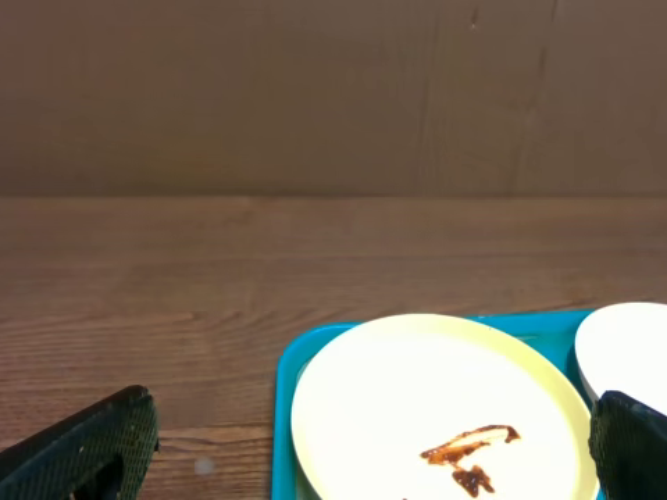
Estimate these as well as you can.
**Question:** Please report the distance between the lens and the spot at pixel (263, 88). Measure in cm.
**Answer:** 54.2 cm

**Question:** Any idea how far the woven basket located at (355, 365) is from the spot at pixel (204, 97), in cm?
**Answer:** can't see any woven basket

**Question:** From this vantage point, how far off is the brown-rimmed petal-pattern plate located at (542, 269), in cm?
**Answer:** not in view

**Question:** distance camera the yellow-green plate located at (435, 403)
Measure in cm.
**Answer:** 29.8 cm

